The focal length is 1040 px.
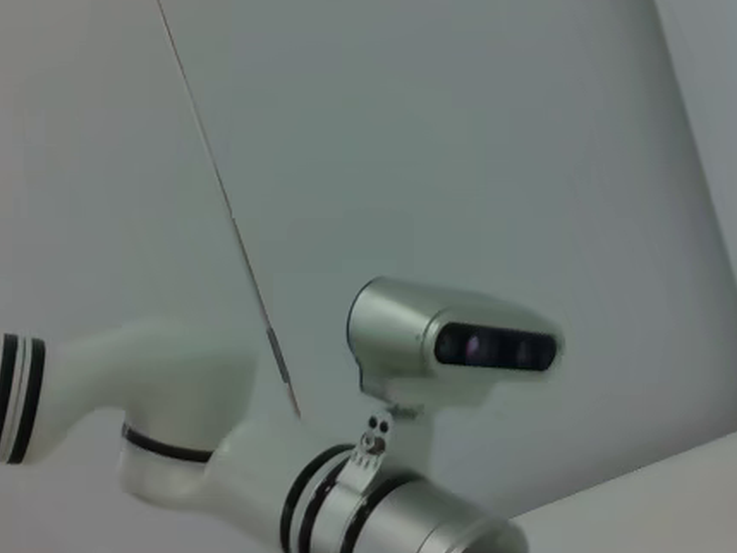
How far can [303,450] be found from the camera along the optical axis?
480 millimetres

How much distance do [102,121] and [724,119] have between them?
485mm

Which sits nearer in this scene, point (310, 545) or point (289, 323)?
point (310, 545)

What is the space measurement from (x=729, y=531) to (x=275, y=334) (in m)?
0.36

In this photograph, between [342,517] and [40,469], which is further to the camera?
[40,469]

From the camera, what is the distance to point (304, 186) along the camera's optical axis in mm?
830

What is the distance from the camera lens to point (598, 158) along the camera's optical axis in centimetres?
88.5

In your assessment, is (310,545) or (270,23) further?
(270,23)

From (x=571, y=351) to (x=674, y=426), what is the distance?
0.12m

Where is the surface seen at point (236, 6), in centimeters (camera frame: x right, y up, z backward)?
(-10.3, 21.0, -81.4)

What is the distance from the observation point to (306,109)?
32.60 inches

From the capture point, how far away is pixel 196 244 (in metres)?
0.81

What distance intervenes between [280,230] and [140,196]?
0.11 m

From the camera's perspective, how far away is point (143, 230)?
0.81 m

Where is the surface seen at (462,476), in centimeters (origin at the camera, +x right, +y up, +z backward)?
(8.0, -16.9, -87.3)

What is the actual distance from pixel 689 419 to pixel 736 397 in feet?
0.16

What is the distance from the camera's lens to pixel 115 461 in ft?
2.66

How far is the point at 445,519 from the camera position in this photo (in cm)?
42.9

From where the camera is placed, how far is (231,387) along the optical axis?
1.692ft

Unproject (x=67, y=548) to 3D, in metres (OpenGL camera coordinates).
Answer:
(-0.234, -0.212, -0.806)

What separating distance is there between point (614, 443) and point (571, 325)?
113mm
